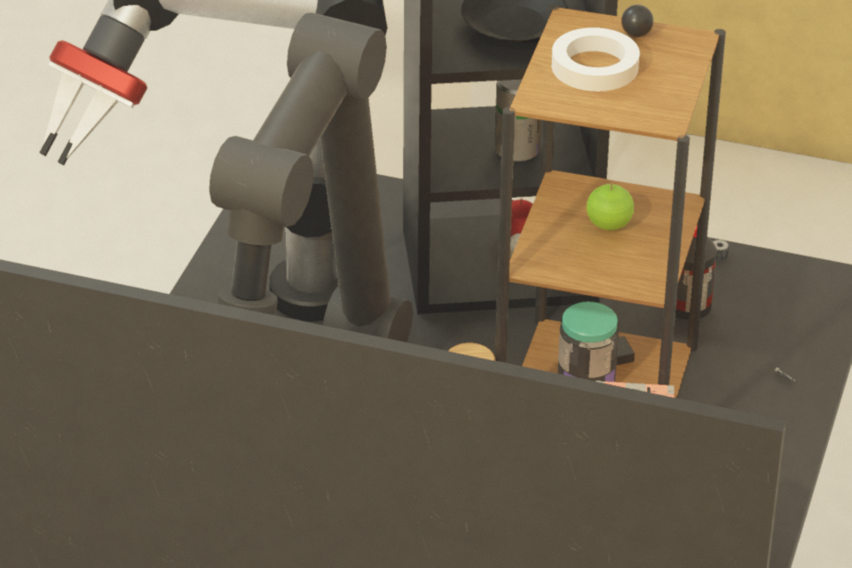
range the ball at (637, 20) to the plate at (508, 18) = 1.1 feet
the plate at (508, 18) camera distance = 12.5 feet
d(the spot at (411, 25), the jar at (588, 343)) = 1.7 feet
lens-to-ball at (637, 20) distance = 11.6 feet
range to the jar at (588, 343) = 12.3 feet
